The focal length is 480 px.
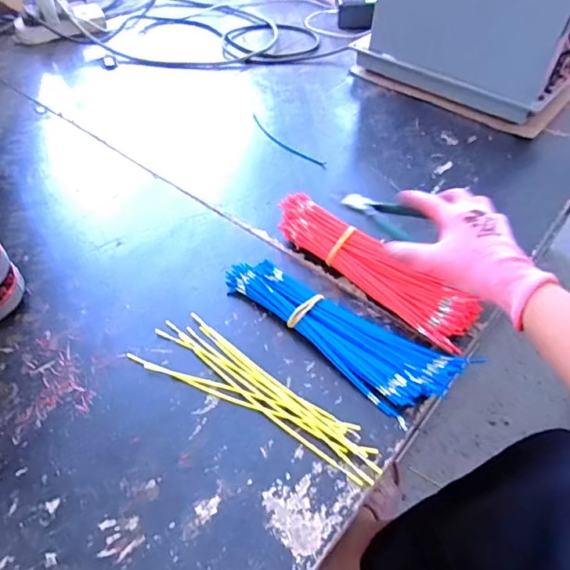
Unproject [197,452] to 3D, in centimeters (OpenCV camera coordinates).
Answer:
(-7.8, 14.9, 41.8)

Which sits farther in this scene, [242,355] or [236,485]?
[242,355]

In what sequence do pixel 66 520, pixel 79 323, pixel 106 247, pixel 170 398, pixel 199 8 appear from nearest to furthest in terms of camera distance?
pixel 66 520, pixel 170 398, pixel 79 323, pixel 106 247, pixel 199 8

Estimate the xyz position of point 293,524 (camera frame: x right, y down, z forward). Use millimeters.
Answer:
(6, 192, 379)

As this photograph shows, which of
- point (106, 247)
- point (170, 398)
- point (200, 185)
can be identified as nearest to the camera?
point (170, 398)

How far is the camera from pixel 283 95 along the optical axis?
834 mm

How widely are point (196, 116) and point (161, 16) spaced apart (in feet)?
1.37

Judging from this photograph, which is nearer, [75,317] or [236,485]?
[236,485]

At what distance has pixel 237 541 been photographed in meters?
0.37

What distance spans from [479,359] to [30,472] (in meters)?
0.99

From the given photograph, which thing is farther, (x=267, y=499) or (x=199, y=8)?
(x=199, y=8)

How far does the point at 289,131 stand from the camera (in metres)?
0.77

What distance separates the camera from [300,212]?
56.9 cm

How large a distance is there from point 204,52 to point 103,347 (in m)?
0.69

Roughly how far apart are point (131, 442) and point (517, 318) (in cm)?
34.8

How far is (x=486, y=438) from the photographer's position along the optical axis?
1.01 m

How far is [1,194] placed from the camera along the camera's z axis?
0.65 meters

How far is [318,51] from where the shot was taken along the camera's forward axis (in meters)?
0.95

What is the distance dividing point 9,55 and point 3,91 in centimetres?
13.8

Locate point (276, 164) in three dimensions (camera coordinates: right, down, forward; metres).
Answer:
(-0.012, -0.176, 0.703)

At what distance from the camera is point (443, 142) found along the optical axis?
0.75 metres

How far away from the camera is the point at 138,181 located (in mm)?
663

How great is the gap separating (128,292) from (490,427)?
0.84 metres
